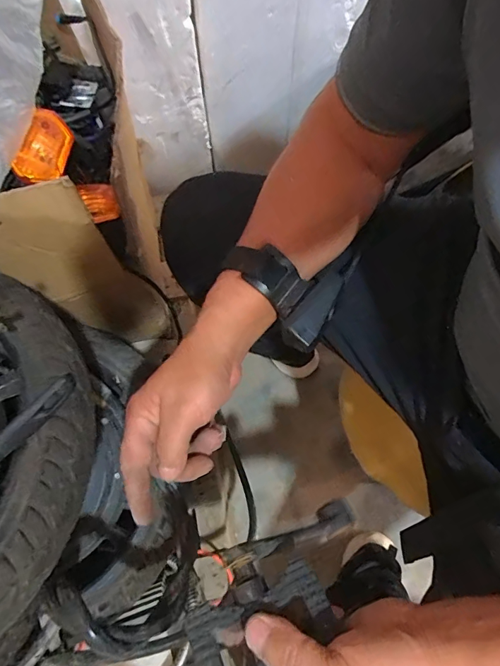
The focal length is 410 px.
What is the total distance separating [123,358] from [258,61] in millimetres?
503

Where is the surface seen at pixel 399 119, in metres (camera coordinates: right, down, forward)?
(0.106, -0.149, 0.300)

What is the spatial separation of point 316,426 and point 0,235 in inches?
23.32

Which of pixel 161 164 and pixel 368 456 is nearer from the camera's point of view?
pixel 368 456

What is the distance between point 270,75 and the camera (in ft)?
2.27

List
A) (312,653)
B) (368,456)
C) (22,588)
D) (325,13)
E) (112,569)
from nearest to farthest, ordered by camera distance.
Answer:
1. (312,653)
2. (22,588)
3. (112,569)
4. (368,456)
5. (325,13)

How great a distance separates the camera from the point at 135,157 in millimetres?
579

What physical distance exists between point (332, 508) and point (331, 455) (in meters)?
0.46

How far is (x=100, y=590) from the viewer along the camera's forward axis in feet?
1.41

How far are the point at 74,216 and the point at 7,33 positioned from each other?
5.95 inches

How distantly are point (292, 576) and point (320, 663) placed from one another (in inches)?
2.10

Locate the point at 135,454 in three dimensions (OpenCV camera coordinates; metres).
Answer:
(-0.086, 0.092, 0.302)

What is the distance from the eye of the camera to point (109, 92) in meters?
0.57

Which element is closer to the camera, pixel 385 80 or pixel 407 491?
pixel 385 80

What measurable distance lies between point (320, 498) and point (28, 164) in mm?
672

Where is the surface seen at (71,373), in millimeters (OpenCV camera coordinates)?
(-150, 36, 347)

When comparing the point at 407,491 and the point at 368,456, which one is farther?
the point at 368,456

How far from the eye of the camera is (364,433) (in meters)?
0.56

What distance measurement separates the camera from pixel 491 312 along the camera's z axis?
0.956 ft

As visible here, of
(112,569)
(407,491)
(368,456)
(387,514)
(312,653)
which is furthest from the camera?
(387,514)

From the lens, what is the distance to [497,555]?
313 mm

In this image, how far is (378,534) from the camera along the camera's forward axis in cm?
68.5

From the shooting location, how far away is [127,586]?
0.43m
